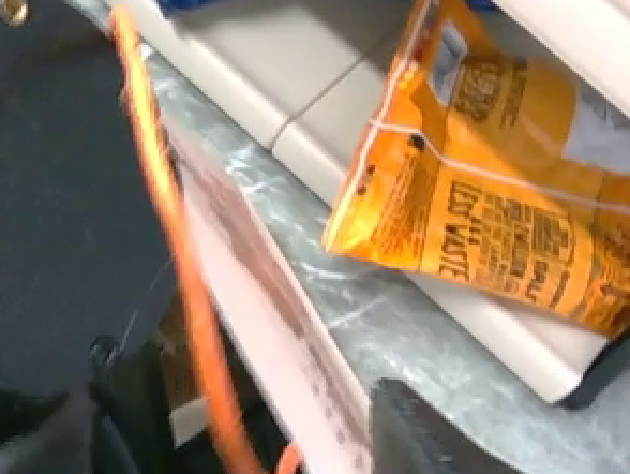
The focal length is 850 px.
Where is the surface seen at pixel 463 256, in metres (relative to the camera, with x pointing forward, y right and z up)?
(0.470, 0.081, -0.011)

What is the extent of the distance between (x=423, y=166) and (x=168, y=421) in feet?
1.010

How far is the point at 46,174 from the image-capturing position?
108 mm

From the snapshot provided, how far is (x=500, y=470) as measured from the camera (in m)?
0.100

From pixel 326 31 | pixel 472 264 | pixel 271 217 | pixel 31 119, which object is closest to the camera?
pixel 31 119

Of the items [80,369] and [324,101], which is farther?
[324,101]

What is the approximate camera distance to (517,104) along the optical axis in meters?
0.501

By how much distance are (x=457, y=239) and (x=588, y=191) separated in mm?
91

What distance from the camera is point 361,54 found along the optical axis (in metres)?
0.554

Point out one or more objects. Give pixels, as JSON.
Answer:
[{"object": "orange cord handle", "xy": [181, 241]}]

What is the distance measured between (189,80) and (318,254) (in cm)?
13.9

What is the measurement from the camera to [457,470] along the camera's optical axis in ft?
0.327

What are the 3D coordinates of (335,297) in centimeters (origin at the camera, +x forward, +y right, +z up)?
(50.6, 1.2, -3.6)

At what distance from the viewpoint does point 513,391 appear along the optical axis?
51.0 centimetres

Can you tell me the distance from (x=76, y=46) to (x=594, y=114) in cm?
44.1

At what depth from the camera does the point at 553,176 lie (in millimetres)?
505

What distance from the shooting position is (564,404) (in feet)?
1.643

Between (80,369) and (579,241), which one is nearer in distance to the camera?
(80,369)
